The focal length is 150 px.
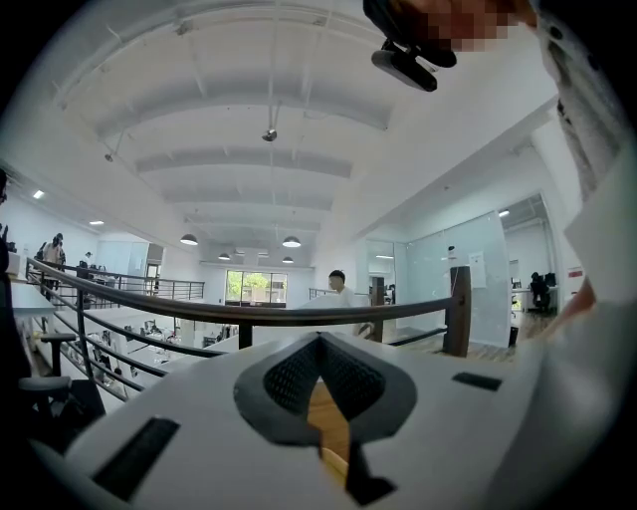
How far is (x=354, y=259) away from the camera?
3837 millimetres

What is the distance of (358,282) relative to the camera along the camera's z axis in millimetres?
3700

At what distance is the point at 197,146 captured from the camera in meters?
2.452

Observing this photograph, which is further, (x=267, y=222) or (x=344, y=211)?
(x=267, y=222)

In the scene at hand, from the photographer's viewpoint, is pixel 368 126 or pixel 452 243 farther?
pixel 452 243

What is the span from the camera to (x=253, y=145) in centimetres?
276.6

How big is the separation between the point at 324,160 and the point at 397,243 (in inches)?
124.25

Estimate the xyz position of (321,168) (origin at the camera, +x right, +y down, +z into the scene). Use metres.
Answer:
(0.077, -2.188, 3.429)

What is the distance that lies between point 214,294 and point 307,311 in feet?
26.602

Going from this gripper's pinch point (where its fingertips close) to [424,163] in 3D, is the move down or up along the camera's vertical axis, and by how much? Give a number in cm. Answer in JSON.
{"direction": "up", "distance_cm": 115.6}

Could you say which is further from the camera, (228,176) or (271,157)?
(228,176)

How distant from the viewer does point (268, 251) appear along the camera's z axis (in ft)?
22.588

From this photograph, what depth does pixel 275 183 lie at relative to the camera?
4036 mm

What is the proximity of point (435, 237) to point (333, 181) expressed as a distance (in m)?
3.147

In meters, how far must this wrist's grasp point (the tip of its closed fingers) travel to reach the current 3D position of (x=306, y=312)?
0.598

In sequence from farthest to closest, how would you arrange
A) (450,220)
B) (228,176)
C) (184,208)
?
(184,208) → (228,176) → (450,220)

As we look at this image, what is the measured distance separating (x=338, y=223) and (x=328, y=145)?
2126mm

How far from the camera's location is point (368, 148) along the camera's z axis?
2678 millimetres

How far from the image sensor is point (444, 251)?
3073 millimetres

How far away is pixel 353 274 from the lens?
3866mm

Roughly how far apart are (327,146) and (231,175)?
108.50 inches

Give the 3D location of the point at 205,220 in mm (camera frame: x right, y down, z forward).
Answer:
(-4616, -1474, 5205)

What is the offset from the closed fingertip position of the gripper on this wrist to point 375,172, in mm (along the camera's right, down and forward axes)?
(1042, -1606, 2366)

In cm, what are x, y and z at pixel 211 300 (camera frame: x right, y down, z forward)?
(-547.7, 222.9, 658.1)

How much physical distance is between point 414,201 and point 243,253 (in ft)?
22.469

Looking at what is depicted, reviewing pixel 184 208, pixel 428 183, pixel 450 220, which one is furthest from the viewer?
pixel 184 208

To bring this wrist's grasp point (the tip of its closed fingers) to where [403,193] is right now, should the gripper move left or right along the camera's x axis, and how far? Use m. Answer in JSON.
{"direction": "right", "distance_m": 1.136}
